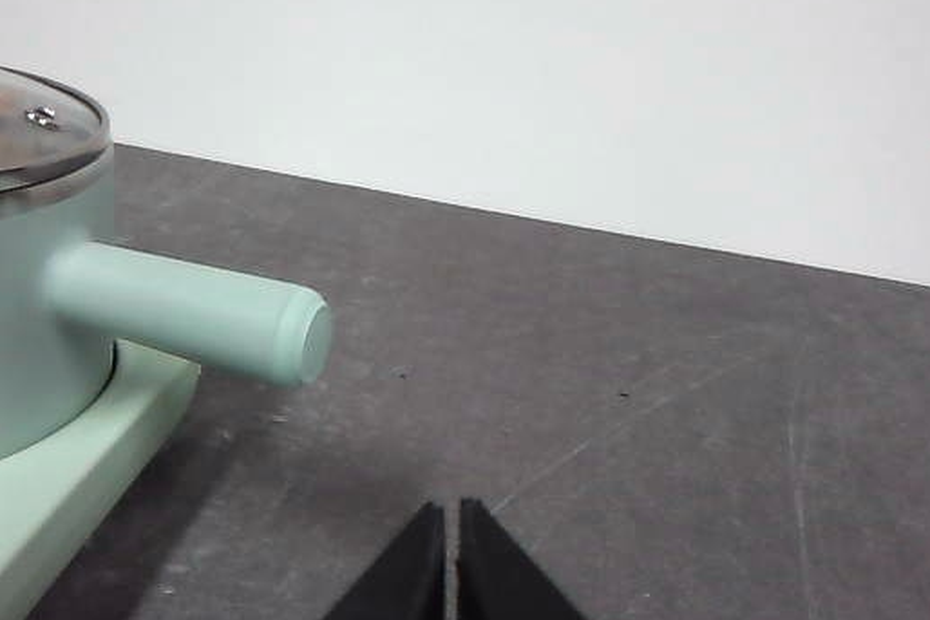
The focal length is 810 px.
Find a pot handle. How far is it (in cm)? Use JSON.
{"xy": [265, 328], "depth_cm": 23.3}
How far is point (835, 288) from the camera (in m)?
0.68
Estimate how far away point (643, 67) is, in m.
0.67
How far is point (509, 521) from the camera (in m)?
0.35
